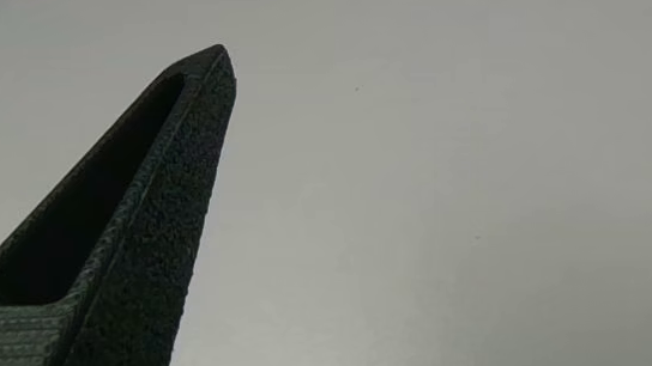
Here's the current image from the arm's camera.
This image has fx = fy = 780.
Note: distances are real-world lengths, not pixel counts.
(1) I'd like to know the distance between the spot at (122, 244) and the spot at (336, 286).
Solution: It's about 17.2 cm.
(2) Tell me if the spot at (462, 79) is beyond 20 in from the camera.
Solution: no
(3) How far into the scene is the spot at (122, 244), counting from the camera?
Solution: About 8.9 cm.
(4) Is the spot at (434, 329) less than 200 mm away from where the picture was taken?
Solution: no
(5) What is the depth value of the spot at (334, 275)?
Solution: It's 26.1 cm away.
